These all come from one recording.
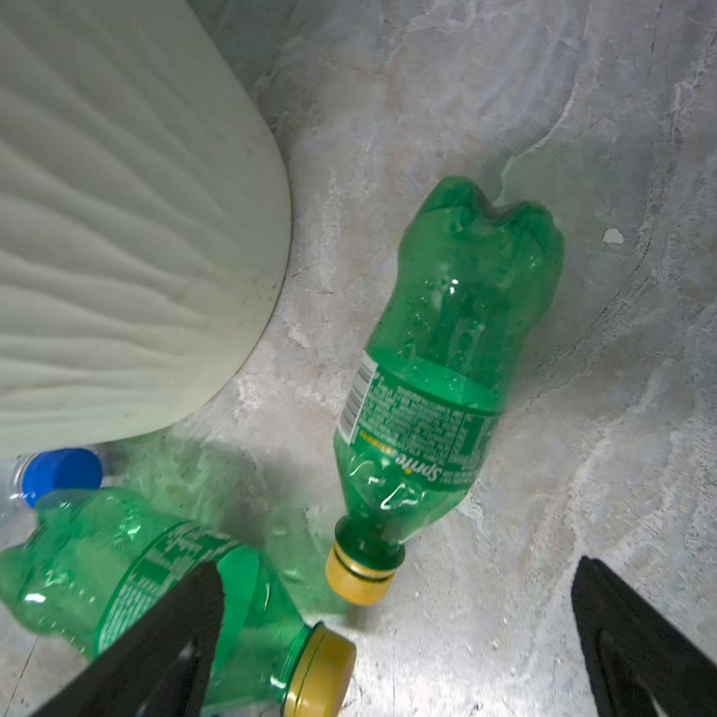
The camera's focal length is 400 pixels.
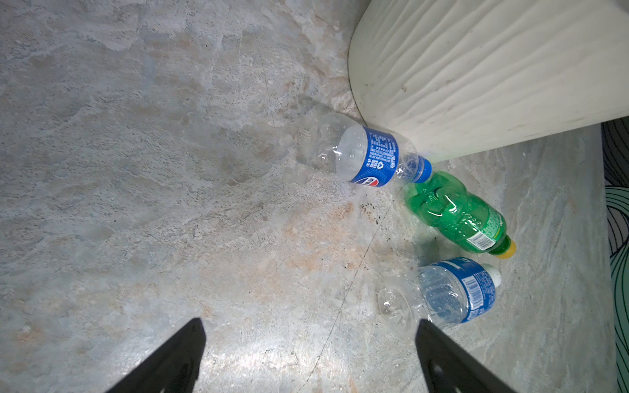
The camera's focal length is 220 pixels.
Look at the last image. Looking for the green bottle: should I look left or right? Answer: right
